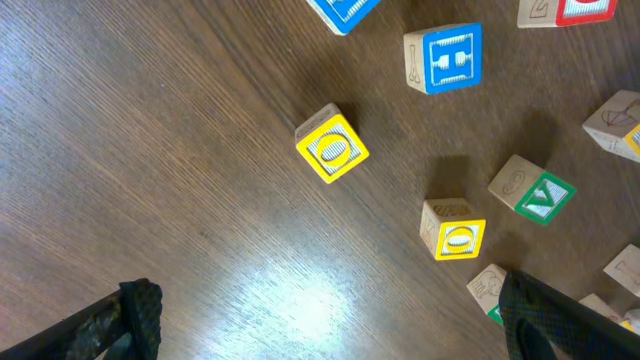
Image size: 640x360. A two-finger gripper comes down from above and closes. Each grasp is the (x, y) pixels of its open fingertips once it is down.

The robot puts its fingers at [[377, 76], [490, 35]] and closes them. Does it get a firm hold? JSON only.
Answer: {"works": true}

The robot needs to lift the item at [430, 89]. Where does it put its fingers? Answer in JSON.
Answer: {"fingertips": [[382, 74], [485, 36]]}

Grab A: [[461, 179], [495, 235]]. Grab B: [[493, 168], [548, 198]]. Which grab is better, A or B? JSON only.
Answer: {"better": "B", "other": "slips"}

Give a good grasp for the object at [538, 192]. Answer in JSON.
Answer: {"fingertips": [[491, 224], [555, 137]]}

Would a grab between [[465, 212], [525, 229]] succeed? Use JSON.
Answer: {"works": false, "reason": "finger_hits_object"}

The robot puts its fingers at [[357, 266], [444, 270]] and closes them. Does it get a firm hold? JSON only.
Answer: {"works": false, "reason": "misses"}

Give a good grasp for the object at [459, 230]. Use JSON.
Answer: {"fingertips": [[397, 215], [490, 220]]}

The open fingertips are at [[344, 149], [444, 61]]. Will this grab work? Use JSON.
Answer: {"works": false, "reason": "finger_hits_object"}

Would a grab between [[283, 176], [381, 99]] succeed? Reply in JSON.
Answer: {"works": true}

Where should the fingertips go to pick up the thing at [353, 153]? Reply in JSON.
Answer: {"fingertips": [[294, 161], [364, 110]]}

